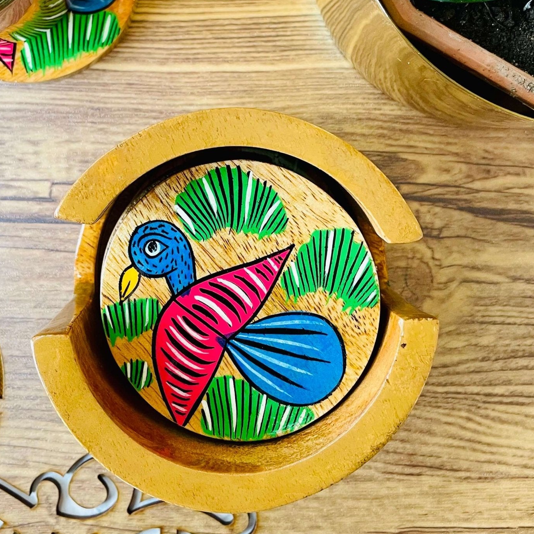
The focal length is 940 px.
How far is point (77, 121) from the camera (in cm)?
34.5
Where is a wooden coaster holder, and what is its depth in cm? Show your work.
Location: (195, 453)
Endpoints: (211, 510), (256, 111)
Size in the image = sqrt((256 - 211)^2 + (510 - 111)^2) = 402 px
Physical size: about 12.0 cm
Depth = focal length * physical size / size in the image = 940 * 12.0 / 402 = 28.1 cm
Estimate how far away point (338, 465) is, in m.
0.278
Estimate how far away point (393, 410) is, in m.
0.280
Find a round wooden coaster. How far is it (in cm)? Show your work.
Location: (238, 300)
Endpoints: (136, 199), (339, 400)
Size in the image = sqrt((339 - 136)^2 + (400 - 199)^2) = 286 px
Physical size: about 9.1 cm
Depth = focal length * physical size / size in the image = 940 * 9.1 / 286 = 29.9 cm
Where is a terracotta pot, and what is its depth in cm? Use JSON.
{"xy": [428, 23], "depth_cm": 27.8}
